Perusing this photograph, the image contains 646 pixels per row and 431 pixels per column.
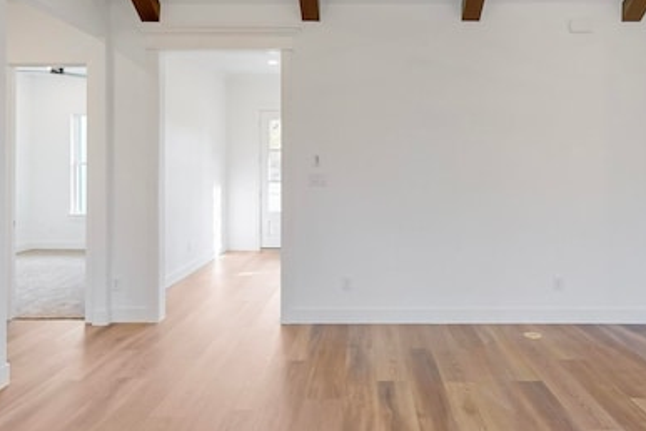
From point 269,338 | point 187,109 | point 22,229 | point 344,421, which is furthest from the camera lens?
point 22,229

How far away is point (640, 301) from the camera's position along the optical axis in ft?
15.3

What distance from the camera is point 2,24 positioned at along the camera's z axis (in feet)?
9.30

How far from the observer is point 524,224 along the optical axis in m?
4.56

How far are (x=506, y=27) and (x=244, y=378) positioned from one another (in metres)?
3.50

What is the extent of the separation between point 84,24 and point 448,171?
10.6ft

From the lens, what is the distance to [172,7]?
4188 millimetres

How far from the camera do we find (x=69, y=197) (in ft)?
28.3

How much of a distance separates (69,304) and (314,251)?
258 centimetres

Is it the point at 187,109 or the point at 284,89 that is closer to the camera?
the point at 284,89

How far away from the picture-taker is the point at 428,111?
14.5 ft

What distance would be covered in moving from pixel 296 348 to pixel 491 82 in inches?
107

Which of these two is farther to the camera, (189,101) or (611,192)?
(189,101)

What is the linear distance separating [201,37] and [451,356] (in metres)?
3.18

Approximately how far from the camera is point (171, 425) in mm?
2730

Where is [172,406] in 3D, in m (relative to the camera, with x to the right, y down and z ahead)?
(-0.85, 1.06, 2.94)

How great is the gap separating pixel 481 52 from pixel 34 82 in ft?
24.8

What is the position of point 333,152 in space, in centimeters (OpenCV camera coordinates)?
(8, -55, 441)

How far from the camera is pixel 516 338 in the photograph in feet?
13.9

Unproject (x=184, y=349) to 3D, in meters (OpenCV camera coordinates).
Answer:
(-1.03, 0.98, 3.83)

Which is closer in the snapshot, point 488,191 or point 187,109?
point 488,191

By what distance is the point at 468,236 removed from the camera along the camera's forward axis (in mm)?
4542

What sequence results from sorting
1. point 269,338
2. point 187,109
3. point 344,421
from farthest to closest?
point 187,109 > point 269,338 > point 344,421
